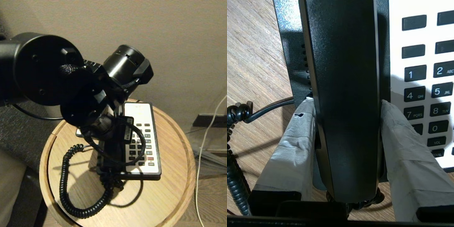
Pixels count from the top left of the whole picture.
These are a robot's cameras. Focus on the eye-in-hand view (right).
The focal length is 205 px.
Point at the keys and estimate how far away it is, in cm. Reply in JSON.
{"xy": [444, 88], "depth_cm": 13.4}
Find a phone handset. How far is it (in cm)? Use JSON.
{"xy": [343, 79], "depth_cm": 12.2}
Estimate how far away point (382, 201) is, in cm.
22.8
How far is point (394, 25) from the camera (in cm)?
11.6
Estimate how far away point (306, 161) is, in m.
0.10
